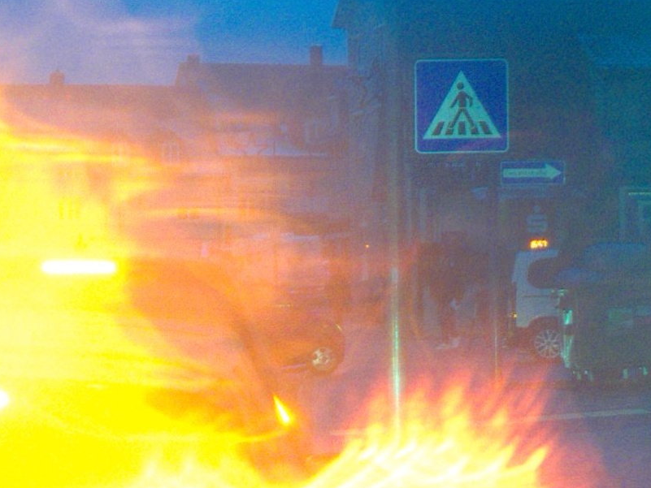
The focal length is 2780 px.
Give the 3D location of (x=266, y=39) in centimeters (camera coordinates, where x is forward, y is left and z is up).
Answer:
(2248, 48, 164)

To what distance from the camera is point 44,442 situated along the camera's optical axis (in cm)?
472

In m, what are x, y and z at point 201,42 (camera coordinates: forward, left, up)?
(22.24, 0.99, 1.60)

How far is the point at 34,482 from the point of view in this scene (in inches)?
180

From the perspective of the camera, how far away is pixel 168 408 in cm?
483

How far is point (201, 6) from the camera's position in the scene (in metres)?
22.3

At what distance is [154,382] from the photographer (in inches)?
193

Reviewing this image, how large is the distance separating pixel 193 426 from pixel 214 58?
1769 centimetres

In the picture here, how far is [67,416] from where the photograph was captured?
4.75 metres

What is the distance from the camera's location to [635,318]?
33480mm

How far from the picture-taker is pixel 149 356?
204 inches

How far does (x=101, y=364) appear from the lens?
5.03m

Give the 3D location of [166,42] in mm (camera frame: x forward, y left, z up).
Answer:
(22158, 1266, 1592)
